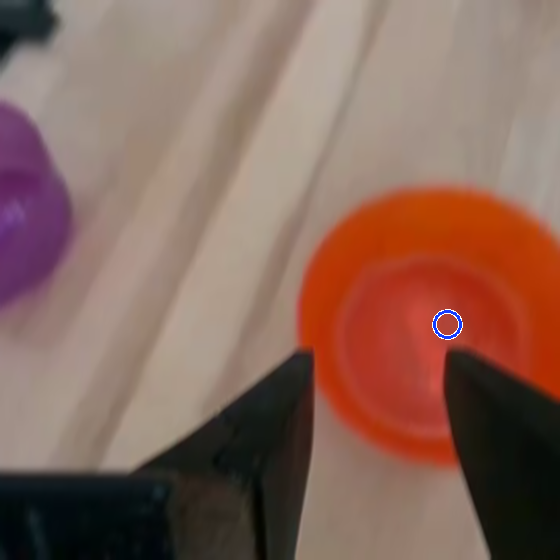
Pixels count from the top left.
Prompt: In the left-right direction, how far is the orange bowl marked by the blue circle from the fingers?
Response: right 0.047 m

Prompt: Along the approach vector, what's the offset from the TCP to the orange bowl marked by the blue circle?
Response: ~0.125 m

